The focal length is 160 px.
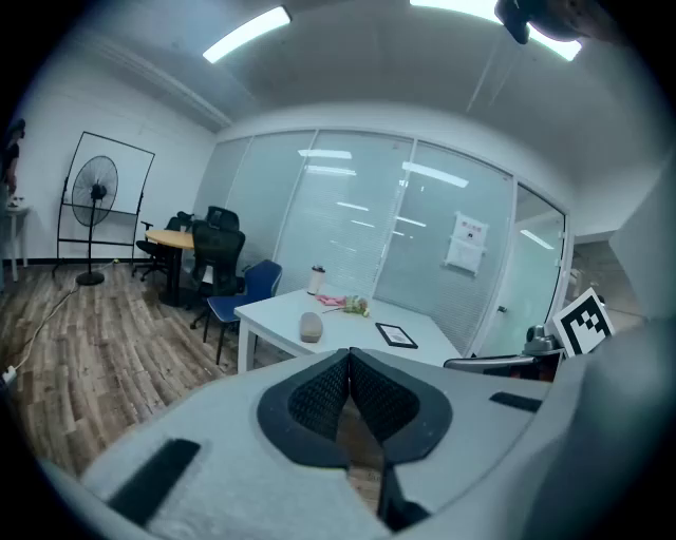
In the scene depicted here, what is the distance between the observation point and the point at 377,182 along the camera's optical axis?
1.35m

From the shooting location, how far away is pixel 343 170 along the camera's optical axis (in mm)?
1421

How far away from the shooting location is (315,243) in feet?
4.93

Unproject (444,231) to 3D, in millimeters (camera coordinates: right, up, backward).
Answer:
(879, 335, -1222)

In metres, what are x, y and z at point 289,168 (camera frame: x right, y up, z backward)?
(-0.587, 1.151, -1.570)

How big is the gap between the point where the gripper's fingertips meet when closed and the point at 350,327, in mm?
624

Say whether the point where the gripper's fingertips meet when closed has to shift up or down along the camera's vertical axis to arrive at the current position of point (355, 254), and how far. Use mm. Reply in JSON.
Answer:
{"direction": "up", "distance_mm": 192}

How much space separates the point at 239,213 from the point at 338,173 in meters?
1.34

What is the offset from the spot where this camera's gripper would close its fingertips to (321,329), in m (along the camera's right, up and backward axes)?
(-0.079, -0.152, -0.417)

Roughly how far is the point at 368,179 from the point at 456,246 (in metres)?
1.00

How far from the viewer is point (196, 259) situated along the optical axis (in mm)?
1140

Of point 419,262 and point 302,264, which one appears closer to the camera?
point 419,262

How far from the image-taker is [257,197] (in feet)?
5.53

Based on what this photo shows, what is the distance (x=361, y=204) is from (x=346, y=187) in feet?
0.76

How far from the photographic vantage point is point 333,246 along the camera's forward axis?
146.0cm

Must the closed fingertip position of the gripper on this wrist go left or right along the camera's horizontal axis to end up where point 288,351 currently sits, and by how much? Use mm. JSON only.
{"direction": "left", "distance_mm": 180}

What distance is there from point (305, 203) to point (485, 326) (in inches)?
82.43

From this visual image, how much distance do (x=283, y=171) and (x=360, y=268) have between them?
140.5 centimetres

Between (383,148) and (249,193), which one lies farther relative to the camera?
(249,193)

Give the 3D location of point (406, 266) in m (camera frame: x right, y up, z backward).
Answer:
(0.549, 0.033, -1.315)

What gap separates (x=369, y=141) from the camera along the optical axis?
1353 millimetres

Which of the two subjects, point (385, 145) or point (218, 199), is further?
point (218, 199)

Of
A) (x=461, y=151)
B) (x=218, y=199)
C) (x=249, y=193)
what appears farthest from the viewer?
(x=218, y=199)

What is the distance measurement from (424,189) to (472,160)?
0.65m

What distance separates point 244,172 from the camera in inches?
68.93

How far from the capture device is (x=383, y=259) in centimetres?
134.9

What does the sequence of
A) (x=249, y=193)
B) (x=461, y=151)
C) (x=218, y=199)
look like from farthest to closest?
(x=218, y=199) → (x=249, y=193) → (x=461, y=151)
